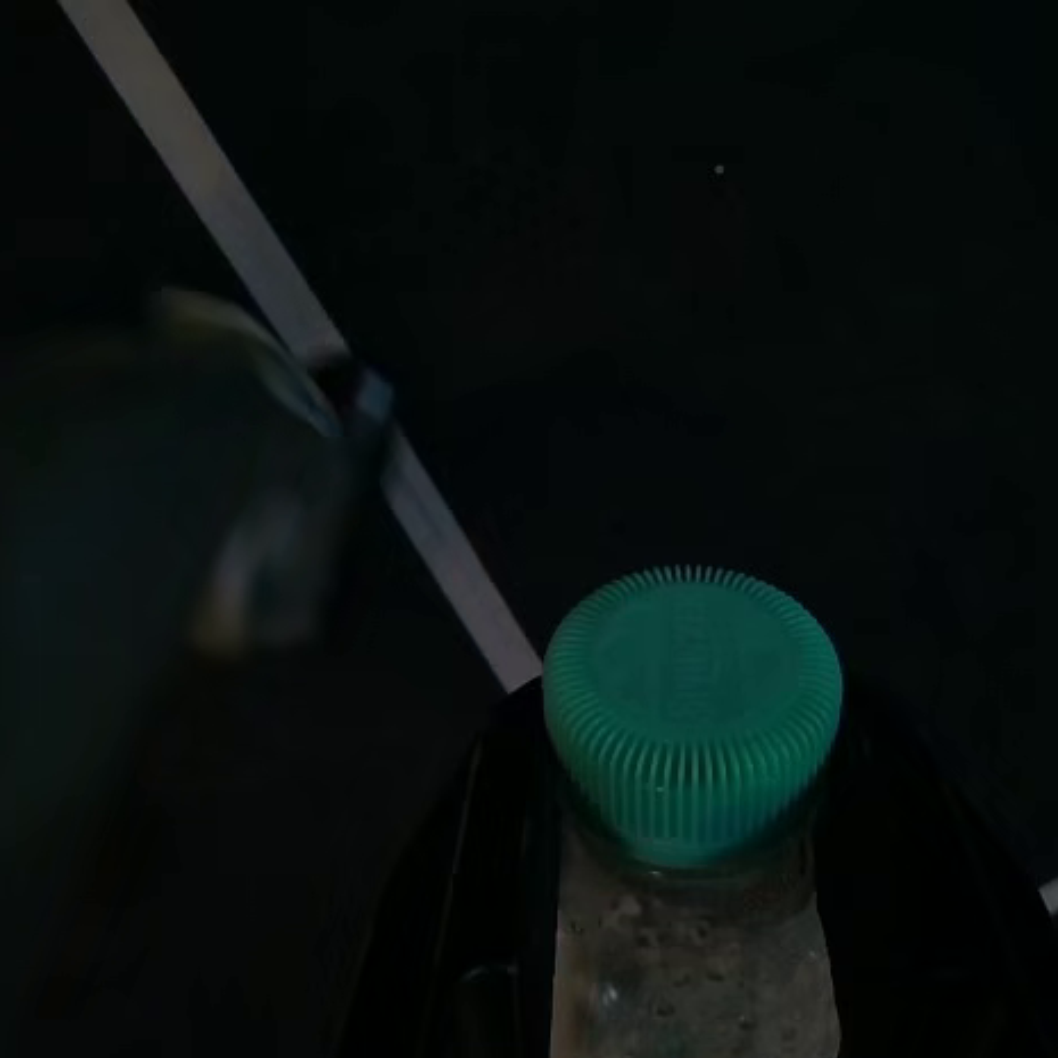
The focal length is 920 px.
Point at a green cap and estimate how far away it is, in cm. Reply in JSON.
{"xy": [692, 681], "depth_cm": 8.5}
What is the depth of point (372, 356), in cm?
55.1
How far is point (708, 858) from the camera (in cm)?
8.4
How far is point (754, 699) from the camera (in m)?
0.083
